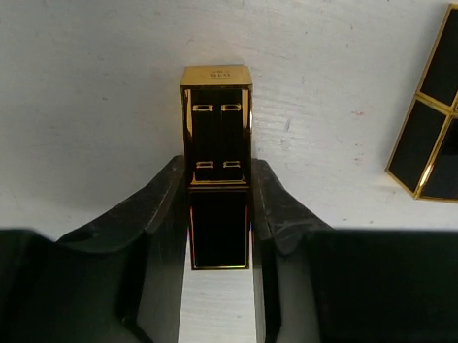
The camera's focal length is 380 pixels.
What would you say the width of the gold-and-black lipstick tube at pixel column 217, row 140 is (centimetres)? 2.3 centimeters
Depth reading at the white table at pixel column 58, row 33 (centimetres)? 12.5 centimeters
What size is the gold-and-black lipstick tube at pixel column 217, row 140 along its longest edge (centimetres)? 7.4 centimeters
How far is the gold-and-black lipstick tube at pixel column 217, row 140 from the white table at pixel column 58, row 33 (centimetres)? 6.3 centimeters
